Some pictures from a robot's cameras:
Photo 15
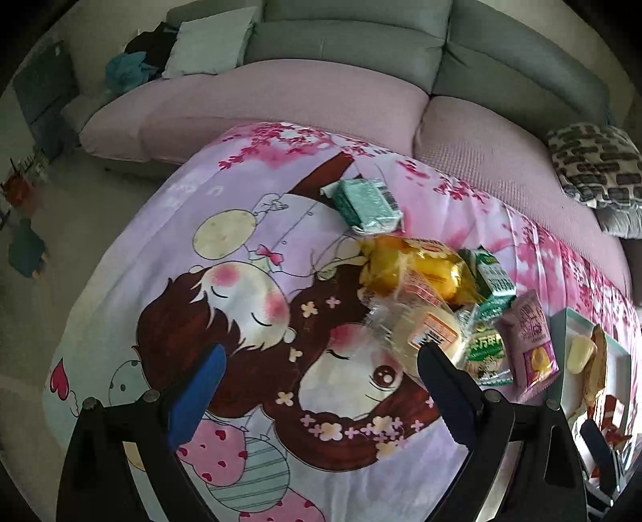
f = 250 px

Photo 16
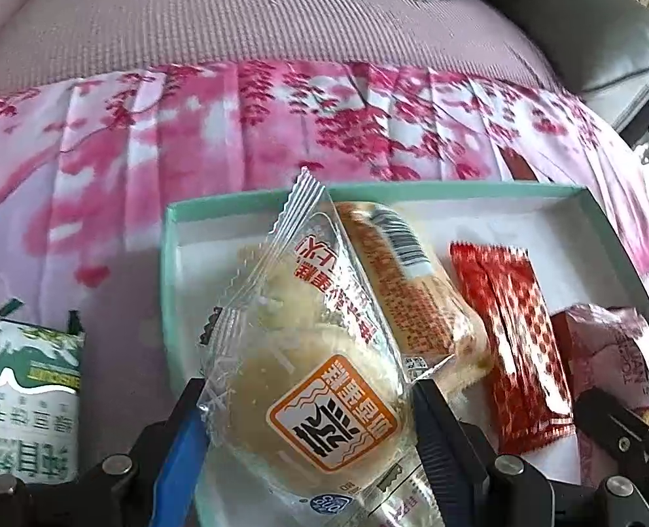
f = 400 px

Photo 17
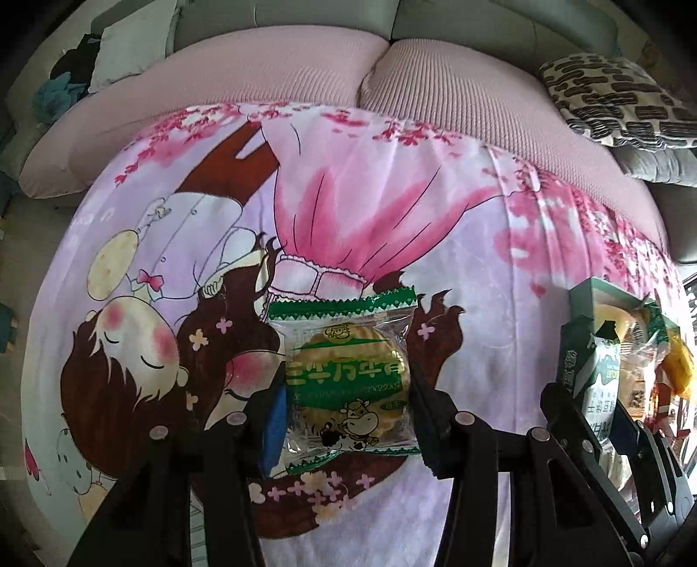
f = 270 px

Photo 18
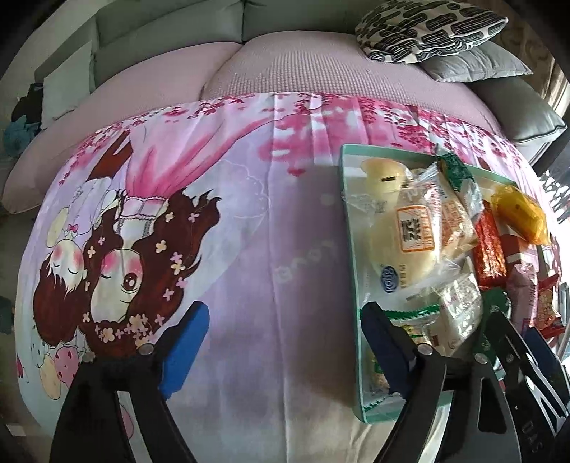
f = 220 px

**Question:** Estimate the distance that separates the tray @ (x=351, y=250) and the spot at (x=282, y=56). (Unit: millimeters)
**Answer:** 444 mm.

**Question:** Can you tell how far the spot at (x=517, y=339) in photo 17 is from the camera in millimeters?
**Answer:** 158 mm.

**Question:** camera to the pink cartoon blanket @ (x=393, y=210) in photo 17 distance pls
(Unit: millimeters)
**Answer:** 189 mm.

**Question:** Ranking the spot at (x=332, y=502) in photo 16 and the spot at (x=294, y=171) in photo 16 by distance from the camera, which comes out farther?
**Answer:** The spot at (x=294, y=171) in photo 16.

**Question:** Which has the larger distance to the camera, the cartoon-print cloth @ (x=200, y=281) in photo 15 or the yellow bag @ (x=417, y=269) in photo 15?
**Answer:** The cartoon-print cloth.

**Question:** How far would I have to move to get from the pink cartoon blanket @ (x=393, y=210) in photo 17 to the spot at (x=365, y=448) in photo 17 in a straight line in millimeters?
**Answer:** 159 mm.

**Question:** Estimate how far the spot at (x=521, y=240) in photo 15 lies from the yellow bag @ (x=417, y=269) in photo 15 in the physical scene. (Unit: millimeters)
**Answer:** 224 mm.

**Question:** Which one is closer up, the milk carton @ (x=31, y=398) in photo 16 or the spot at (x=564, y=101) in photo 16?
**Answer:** The milk carton @ (x=31, y=398) in photo 16.

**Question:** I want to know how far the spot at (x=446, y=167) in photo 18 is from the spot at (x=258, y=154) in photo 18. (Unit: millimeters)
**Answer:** 196 mm.

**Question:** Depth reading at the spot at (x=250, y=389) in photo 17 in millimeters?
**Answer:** 143 mm.

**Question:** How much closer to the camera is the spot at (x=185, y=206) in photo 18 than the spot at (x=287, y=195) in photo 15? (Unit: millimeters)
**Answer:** 53 mm.

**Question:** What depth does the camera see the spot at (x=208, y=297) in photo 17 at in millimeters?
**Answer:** 156 mm.

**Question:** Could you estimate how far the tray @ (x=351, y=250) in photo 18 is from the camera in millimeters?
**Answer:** 144 mm.

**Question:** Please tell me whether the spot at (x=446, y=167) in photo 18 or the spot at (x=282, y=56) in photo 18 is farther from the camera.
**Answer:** The spot at (x=282, y=56) in photo 18.

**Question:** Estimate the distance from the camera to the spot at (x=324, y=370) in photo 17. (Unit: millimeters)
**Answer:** 97 mm.

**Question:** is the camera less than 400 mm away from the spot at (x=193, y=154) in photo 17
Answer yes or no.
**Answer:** Yes.

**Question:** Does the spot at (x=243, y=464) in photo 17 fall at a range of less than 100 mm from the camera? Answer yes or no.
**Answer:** Yes.

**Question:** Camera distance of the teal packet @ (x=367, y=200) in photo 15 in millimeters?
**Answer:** 222 mm.

